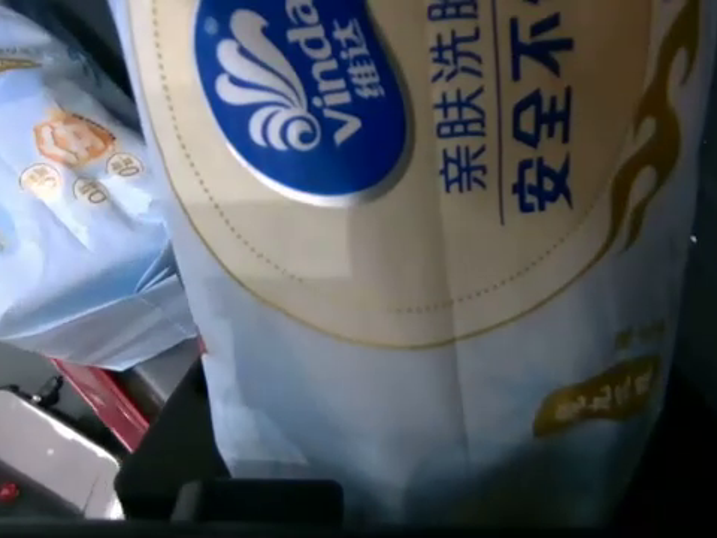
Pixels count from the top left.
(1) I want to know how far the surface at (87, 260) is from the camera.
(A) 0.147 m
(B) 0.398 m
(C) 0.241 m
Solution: (A) 0.147 m
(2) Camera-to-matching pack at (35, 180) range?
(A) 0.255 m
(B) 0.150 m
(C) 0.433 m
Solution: (B) 0.150 m
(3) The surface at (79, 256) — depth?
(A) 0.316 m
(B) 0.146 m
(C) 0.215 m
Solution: (B) 0.146 m
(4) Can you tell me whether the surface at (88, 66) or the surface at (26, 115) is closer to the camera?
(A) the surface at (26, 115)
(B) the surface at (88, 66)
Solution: (A) the surface at (26, 115)
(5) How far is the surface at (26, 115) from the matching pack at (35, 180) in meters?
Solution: 0.024 m.
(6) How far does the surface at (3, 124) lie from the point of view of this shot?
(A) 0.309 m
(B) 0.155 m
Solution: (B) 0.155 m
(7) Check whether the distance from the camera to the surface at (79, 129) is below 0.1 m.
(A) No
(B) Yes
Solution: (A) No
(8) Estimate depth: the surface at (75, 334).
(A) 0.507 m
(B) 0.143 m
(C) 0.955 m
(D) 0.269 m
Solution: (B) 0.143 m
